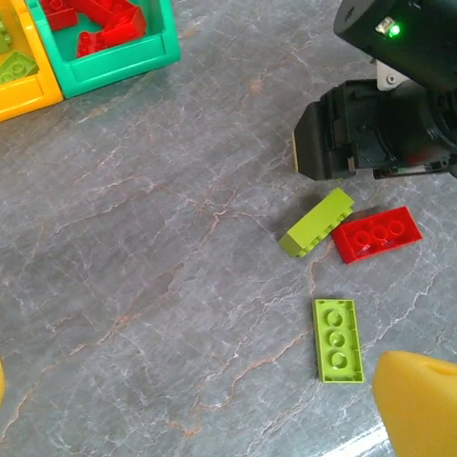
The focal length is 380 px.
(1) Lateral offset, tool tip to the flat lime brick at column 336, row 339? No need to be exact.
Solution: right 12 cm
(2) What distance is the flat lime brick at column 336, row 339 from the camera at? No need to be exact.
Solution: 30 cm
